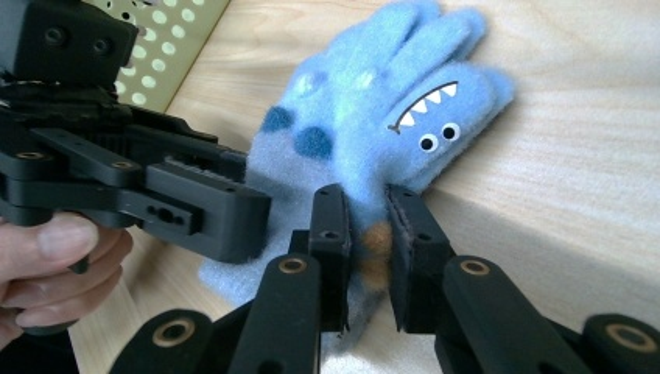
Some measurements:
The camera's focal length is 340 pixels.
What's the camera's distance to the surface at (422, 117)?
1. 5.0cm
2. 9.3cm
2
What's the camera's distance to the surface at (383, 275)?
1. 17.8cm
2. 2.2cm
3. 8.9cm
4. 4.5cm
3
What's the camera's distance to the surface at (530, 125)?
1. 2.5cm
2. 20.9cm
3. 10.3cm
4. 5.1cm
3
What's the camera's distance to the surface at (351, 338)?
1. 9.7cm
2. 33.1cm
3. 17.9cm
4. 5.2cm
1
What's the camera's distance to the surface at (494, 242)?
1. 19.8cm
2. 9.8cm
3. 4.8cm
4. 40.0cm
2
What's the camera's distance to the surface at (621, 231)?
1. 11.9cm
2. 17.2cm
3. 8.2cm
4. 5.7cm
3
